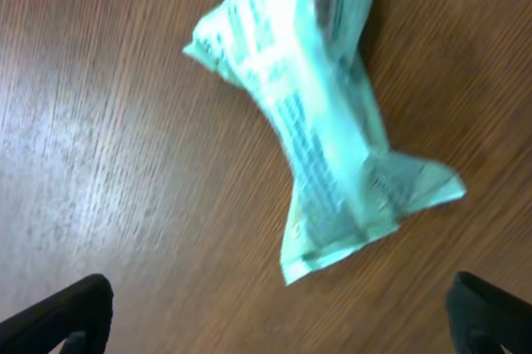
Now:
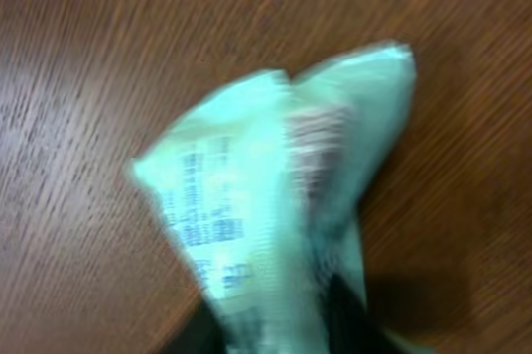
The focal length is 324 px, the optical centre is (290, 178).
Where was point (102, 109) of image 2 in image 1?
[147, 25]
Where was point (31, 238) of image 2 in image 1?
[101, 150]
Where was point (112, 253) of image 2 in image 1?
[165, 151]
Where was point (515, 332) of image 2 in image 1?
[505, 168]
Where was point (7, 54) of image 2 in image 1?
out of view
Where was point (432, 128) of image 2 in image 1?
out of view
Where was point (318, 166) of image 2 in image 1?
[314, 15]
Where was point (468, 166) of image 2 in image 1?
[440, 18]
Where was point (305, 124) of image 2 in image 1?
out of view
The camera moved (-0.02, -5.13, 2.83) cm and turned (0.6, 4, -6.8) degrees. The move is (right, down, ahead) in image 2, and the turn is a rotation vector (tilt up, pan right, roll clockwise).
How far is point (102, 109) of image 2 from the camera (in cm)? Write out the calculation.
Match in image 1: (147, 25)
Lens distortion: small
Corrected for the turn = (147, 25) rotated by (-0.6, -4, 6.8) degrees = (140, 7)
Shift in y = 7 - 109 = -102 px
Pixels from centre = 7 - 178 = -171 px
Depth = (focal length * move down - pixels from centre * move ahead) / shift = (324 * (-5.13) - (-171) * 2.83) / (-102) = (-1662.12 - (-483.93)) / (-102) = -1178.19 / (-102) = 11.6 cm
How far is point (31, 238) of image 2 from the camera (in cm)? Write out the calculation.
Match in image 1: (101, 150)
Lens distortion: small
Corrected for the turn = (101, 150) rotated by (-0.6, -4, 6.8) degrees = (74, 128)
Shift in y = 128 - 238 = -110 px
Pixels from centre = 128 - 178 = -50 px
Depth = (focal length * move down - pixels from centre * move ahead) / shift = (324 * (-5.13) - (-50) * 2.83) / (-110) = (-1662.12 - (-141.5)) / (-110) = -1520.62 / (-110) = 13.8 cm
